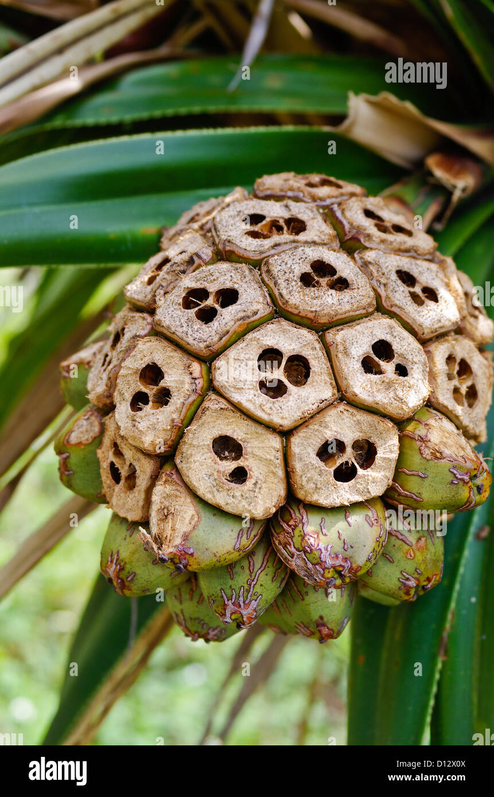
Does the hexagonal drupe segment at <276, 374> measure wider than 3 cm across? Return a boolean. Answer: true
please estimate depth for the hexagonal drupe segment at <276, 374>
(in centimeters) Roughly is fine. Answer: around 36 cm
